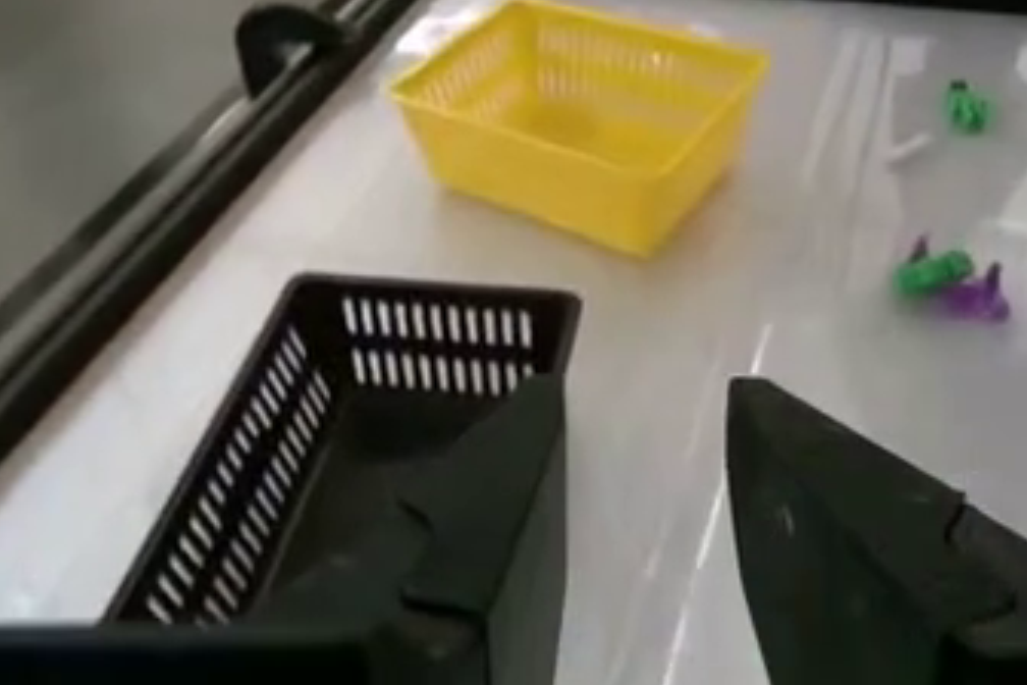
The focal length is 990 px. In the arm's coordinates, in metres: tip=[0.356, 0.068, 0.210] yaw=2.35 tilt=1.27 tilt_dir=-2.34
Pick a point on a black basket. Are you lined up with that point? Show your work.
Black basket: pixel (383, 362)
Spot straight below the gripper: below the picture
Offset right in the picture ≈ -0.092 m
Offset up in the picture ≈ 0.202 m
Picture right, in the arm's axes = (cos(yaw), sin(yaw)) = (cos(2.35), sin(2.35)) = (-0.703, 0.711)
Picture up, in the arm's axes = (-sin(yaw), cos(yaw)) = (-0.711, -0.703)
Move = offset right * picture right + offset up * picture up = -0.092 * (-0.703, 0.711) + 0.202 * (-0.711, -0.703) = (-0.079, -0.207) m
New position = tip + move = (0.356, 0.068) + (-0.079, -0.207) = (0.277, -0.139) m
Length of the move = sqrt((-0.079)^2 + (-0.207)^2) = 0.222 m
Lined up (within 0.02 m)? 0.222 >= 0.02, so no
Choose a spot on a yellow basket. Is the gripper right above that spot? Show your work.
Yellow basket: pixel (573, 111)
Spot straight below the gripper: below the picture
Offset right in the picture ≈ -0.018 m
Offset up in the picture ≈ 0.393 m
Picture right, in the arm's axes = (cos(yaw), sin(yaw)) = (cos(2.35), sin(2.35)) = (-0.703, 0.711)
Picture up, in the arm's axes = (-sin(yaw), cos(yaw)) = (-0.711, -0.703)
Move = offset right * picture right + offset up * picture up = -0.018 * (-0.703, 0.711) + 0.393 * (-0.711, -0.703) = (-0.267, -0.289) m
New position = tip + move = (0.356, 0.068) + (-0.267, -0.289) = (0.089, -0.221) m
Length of the move = sqrt((-0.267)^2 + (-0.289)^2) = 0.393 m
Lined up (within 0.02 m)? 0.393 >= 0.02, so no
